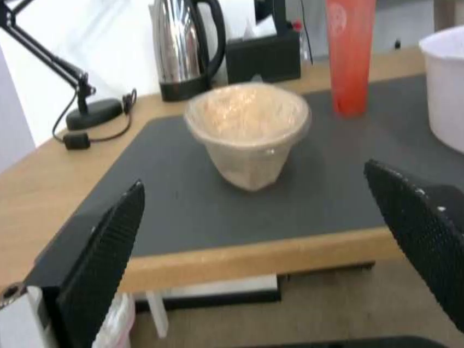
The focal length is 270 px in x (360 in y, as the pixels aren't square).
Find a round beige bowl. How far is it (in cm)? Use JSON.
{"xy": [247, 129], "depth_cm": 43.1}
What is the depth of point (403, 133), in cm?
39.3
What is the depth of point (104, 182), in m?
0.42
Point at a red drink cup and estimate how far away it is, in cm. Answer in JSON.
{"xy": [350, 36], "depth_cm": 43.2}
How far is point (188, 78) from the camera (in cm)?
75.1
